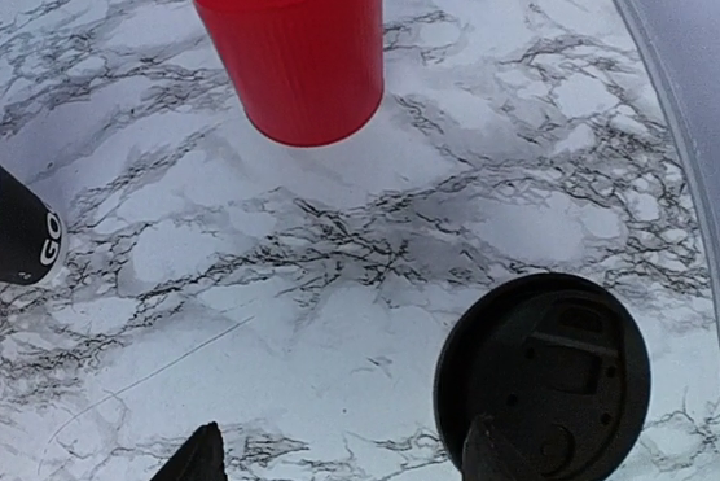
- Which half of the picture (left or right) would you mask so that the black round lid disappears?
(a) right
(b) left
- a
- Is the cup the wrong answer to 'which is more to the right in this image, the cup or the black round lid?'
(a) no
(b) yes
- b
